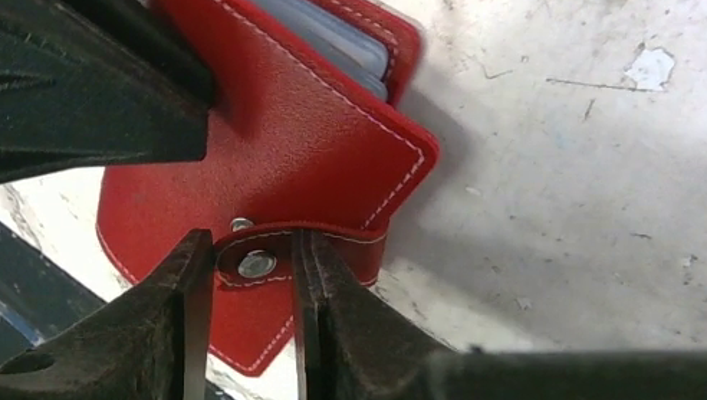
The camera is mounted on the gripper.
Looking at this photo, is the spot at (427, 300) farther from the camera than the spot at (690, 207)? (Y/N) Y
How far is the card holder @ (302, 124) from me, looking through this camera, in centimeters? I'd say 13.1 centimetres.
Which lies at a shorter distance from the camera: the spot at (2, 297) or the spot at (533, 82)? The spot at (533, 82) is nearer.
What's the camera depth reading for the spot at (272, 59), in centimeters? Looks like 12.8 centimetres.
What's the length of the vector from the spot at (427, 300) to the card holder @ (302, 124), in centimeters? Roughly 5.8 centimetres.
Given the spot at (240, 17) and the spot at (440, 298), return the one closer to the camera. The spot at (240, 17) is nearer.
